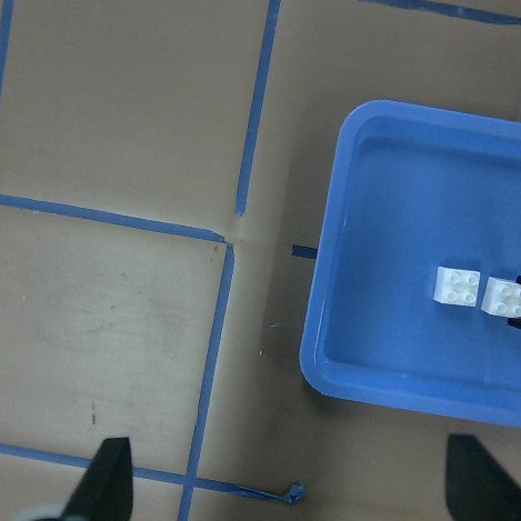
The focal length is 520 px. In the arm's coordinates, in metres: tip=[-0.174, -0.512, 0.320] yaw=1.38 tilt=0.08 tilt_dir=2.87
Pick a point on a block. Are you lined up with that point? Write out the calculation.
Block: pixel (457, 284)
Spot straight below the gripper: (265, 306)
Offset right in the picture ≈ 0.173 m
Offset up in the picture ≈ 0.019 m
Picture right, in the arm's axes = (cos(yaw), sin(yaw)) = (cos(1.38), sin(1.38)) = (0.190, 0.982)
Picture up, in the arm's axes = (-sin(yaw), cos(yaw)) = (-0.982, 0.190)
Move = offset right × picture right + offset up × picture up = 0.173 × (0.190, 0.982) + 0.019 × (-0.982, 0.190) = (0.014, 0.173) m
New position = tip + move = (-0.174, -0.512) + (0.014, 0.173) = (-0.160, -0.339) m
Length of the move = √(0.014² + 0.173²) = 0.174 m
Lined up (within 0.02 m)? 0.174 ≥ 0.02, so no
